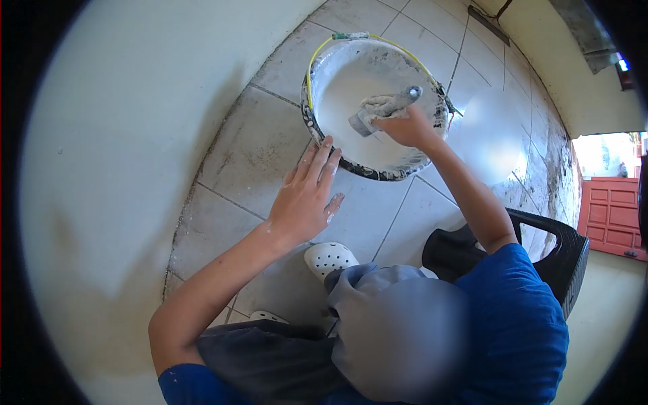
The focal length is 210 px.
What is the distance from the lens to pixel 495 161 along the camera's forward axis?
66.7 cm

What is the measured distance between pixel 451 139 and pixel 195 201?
826 mm

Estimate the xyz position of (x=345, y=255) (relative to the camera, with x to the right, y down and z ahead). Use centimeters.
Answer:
(1.8, 13.9, 51.6)

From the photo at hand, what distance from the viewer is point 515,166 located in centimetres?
69.2

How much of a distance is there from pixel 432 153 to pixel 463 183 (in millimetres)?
65

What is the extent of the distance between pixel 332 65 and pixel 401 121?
19.9 cm

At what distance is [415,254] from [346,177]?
320 mm

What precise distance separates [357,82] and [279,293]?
580mm

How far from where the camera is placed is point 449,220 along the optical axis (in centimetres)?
61.7

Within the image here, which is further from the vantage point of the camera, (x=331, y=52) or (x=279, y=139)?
(x=279, y=139)

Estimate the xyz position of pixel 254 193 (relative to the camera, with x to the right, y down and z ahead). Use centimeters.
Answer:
(-21.8, -2.0, 50.7)

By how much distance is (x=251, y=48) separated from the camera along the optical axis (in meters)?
0.38

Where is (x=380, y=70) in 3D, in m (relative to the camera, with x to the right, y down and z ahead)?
(0.098, -0.305, 0.412)

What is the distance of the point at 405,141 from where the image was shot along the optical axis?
0.28 m

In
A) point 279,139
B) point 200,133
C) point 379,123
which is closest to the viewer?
point 379,123

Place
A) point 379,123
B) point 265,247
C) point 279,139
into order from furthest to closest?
point 279,139 > point 379,123 > point 265,247

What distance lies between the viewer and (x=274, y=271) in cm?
52.1

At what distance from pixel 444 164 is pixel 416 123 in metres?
0.07

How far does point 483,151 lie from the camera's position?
2.134 feet

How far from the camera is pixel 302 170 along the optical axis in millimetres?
304

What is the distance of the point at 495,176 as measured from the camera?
668mm

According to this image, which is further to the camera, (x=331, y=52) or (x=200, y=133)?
(x=200, y=133)
